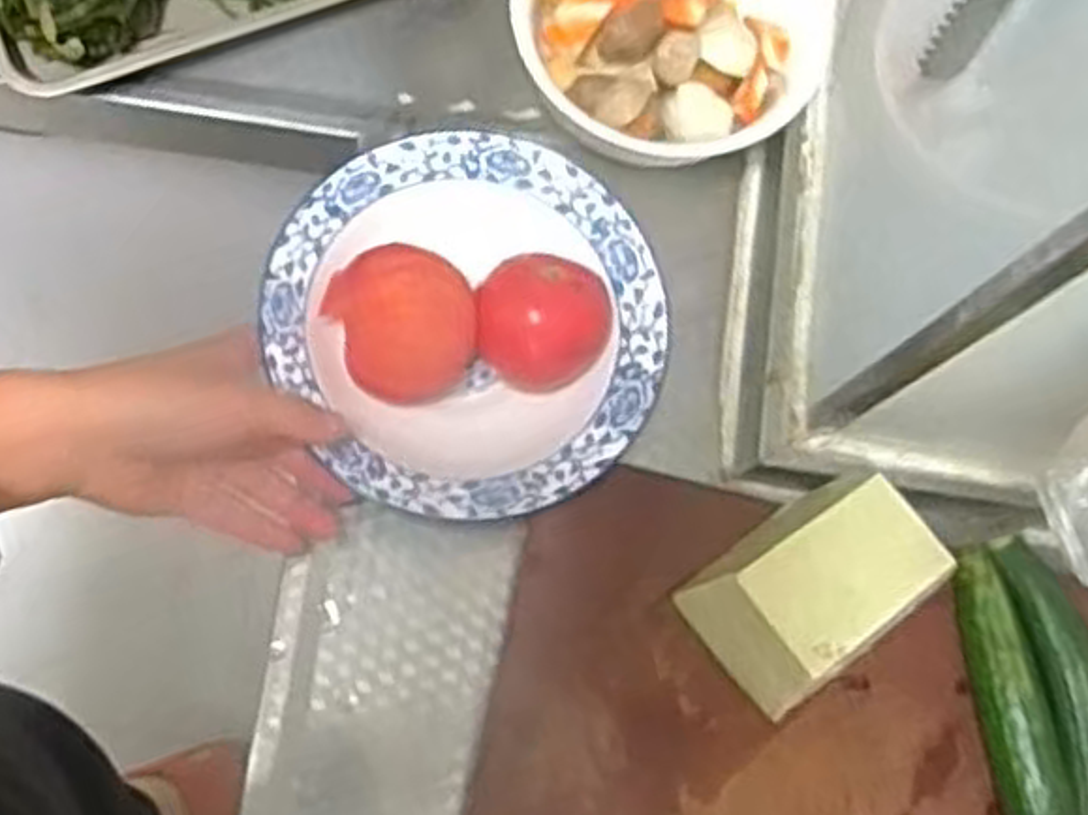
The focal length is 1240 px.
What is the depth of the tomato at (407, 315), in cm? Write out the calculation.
Opposite edges: (398, 243), (398, 408)
True span ≈ 7.4 cm
Apparent span = 408 - 243 = 165 px
Depth = focal length · true span / apparent span = 1240 · 7.4 / 165 = 55.6 cm
